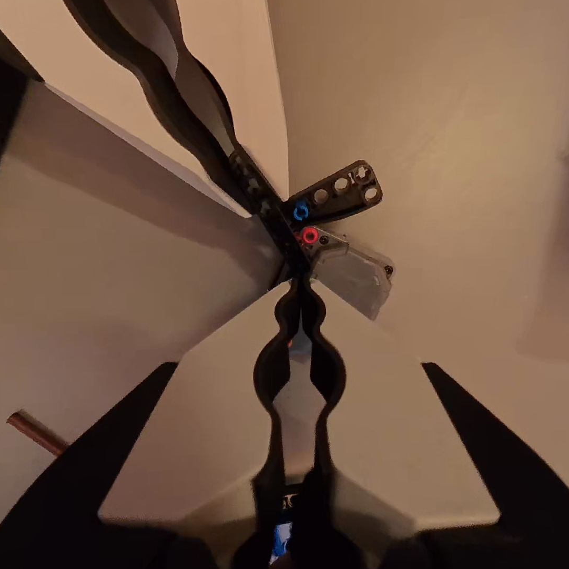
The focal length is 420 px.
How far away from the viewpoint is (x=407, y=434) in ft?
0.24

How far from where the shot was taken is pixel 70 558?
0.185 ft

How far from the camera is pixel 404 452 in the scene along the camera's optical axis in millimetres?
71

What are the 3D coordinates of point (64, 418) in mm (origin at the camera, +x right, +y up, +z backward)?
(-101, -62, -194)

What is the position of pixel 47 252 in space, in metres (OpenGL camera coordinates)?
(-0.101, 0.013, -0.188)

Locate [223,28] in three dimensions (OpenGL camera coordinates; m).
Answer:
(-0.014, 0.060, -0.107)

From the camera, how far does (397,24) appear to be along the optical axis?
0.18 metres

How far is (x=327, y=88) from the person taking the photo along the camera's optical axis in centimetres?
18.1

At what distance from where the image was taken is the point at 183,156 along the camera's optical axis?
4.88 inches

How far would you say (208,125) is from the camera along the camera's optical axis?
0.19 meters

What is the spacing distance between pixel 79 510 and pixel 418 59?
0.628ft

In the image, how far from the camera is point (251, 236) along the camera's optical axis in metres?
0.19

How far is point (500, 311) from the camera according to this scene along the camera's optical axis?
7.34 inches
